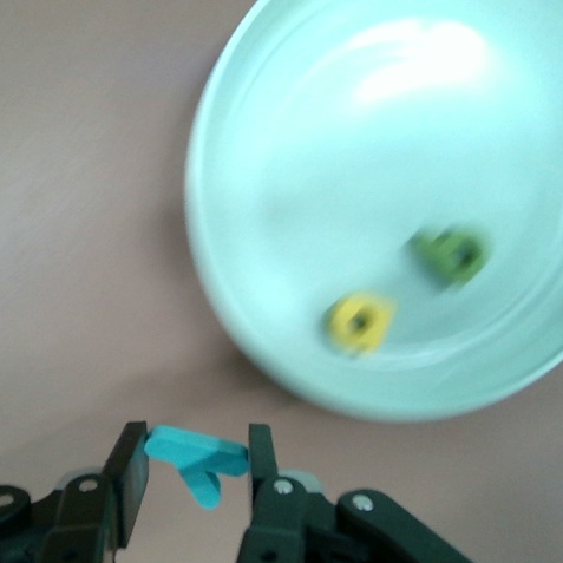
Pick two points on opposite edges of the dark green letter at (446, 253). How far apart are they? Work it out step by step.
Actual span ≈ 2.3 cm
Endpoints: (430, 269), (467, 233)
Apparent span = √((467 − 430)² + (269 − 233)²) = 52 px
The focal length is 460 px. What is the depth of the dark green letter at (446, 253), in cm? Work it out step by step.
Depth = focal length × actual span / apparent span = 460 × 2.3 / 52 = 20.3 cm
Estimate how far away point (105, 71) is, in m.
0.190
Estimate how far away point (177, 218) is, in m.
0.204
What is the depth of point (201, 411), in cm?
22.2
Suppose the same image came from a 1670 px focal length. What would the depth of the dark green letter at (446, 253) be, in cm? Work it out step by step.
Depth = focal length × actual span / apparent span = 1670 × 2.3 / 52 = 73.9 cm
